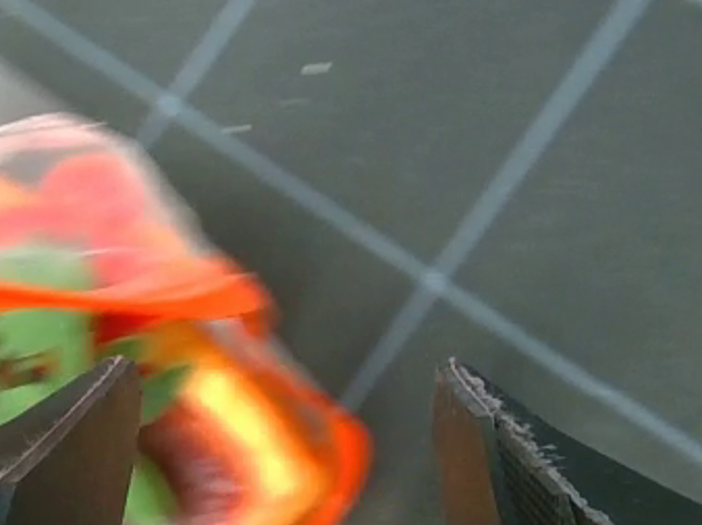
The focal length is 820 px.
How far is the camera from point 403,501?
223 millimetres

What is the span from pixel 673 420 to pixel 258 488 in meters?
0.109

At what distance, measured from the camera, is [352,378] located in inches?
9.14

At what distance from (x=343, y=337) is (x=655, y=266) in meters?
0.087

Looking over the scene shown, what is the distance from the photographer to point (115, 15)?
0.272 meters

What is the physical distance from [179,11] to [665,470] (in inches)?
7.91

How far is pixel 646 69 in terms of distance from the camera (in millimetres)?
233

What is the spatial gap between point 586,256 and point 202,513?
0.123 metres

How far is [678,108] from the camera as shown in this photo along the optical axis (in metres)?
0.229

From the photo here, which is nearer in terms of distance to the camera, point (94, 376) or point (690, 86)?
point (94, 376)

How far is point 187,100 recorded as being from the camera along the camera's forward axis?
260 millimetres

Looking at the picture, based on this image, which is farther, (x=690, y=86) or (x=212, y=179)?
(x=212, y=179)

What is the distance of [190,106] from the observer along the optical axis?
0.850 feet

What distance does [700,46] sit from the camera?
231 mm

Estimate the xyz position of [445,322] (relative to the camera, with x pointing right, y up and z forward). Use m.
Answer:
(0.026, -0.017, 0.230)

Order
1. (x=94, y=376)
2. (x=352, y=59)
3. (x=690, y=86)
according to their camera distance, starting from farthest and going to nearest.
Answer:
1. (x=352, y=59)
2. (x=690, y=86)
3. (x=94, y=376)

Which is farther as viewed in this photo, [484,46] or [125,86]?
[125,86]

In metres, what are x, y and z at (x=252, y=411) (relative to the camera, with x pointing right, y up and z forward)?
(-0.025, -0.038, 0.203)

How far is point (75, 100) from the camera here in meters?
0.268

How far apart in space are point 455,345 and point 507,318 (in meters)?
0.016

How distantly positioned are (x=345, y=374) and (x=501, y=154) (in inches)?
3.03

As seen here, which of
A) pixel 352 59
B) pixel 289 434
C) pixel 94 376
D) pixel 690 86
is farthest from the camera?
pixel 352 59

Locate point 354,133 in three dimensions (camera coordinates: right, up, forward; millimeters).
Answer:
(1, 38, 246)
